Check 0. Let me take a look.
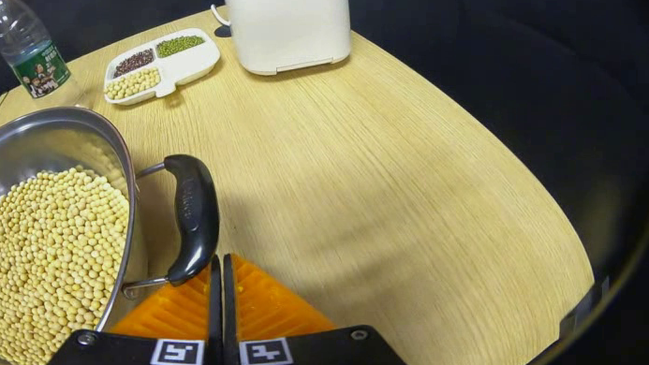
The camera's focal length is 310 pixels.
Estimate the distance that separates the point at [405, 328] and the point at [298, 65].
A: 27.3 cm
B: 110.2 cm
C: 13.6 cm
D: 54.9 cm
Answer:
A
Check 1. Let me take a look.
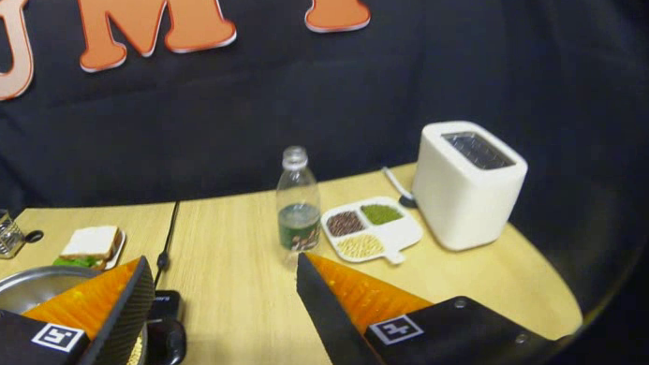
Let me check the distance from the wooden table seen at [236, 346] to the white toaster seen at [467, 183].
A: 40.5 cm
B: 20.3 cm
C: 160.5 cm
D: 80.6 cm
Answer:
A
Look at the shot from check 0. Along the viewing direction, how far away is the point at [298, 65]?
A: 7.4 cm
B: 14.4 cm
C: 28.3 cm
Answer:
C
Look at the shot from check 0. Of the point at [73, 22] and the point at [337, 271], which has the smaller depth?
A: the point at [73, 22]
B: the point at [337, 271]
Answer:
B
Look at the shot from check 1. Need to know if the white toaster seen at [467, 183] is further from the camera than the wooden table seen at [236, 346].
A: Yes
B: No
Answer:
A
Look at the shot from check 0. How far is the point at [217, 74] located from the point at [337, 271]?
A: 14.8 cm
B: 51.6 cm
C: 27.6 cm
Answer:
C
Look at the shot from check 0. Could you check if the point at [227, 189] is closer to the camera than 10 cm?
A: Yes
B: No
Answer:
B
